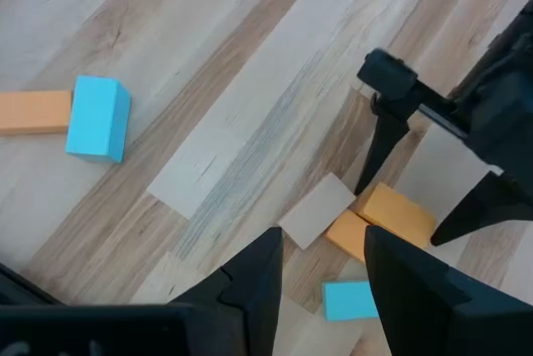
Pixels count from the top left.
If I exchange the positions of the light blue block at (101,107) and the orange block at (20,112), which way does the light blue block at (101,107) travel in this photo, left or right?
(A) left (B) right
(A)
Seen from the camera, does reaching the orange-tan block at (385,208) from its right put the hand between the light blue block at (101,107) and the orange-tan block at (385,208)?
(A) yes (B) no
(B)
Asked to hand over the left-hand one of the two as seen in the picture, which would you give, the orange block at (20,112) or the orange-tan block at (385,208)?
(A) the orange-tan block (B) the orange block
(B)
